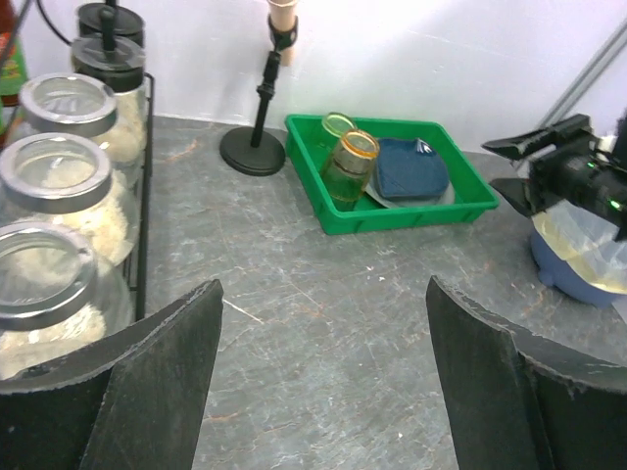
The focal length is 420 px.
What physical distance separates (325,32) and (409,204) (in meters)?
0.33

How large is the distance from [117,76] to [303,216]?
0.36 metres

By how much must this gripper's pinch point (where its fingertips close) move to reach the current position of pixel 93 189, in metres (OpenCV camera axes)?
(-0.158, -0.052, 0.152)

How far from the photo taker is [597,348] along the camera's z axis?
708mm

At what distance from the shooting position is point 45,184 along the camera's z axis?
0.953 ft

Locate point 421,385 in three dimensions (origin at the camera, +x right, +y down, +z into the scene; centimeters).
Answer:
(14.5, 20.2, 55.9)

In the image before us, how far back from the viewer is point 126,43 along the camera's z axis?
41.2cm

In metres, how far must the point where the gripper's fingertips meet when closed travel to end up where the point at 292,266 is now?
0.47

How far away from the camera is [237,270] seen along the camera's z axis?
0.59 meters

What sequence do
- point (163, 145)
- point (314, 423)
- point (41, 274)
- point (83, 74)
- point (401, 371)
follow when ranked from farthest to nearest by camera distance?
1. point (163, 145)
2. point (401, 371)
3. point (314, 423)
4. point (83, 74)
5. point (41, 274)

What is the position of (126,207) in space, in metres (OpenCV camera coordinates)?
(-0.162, -0.024, 0.373)

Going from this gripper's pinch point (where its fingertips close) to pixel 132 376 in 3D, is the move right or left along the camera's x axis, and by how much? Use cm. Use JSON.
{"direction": "left", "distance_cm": 3.8}

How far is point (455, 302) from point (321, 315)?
18.68 inches

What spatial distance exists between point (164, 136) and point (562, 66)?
0.82 metres

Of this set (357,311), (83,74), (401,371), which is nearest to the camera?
(83,74)

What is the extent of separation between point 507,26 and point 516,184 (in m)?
0.39

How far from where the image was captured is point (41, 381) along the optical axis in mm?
68

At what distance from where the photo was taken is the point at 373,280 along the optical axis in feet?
2.14

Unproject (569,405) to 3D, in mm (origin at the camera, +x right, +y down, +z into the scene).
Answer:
(39, 26, 62)

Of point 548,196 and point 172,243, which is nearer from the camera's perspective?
point 548,196

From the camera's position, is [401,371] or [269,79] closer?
[401,371]

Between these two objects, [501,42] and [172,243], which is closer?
[172,243]

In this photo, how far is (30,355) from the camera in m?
0.27

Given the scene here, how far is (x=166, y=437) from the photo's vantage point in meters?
0.10

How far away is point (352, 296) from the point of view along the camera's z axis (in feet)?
2.03

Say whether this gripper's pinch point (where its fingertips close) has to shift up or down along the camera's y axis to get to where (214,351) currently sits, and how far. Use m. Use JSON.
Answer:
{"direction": "down", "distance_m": 0.018}

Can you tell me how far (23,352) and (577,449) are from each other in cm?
30.1
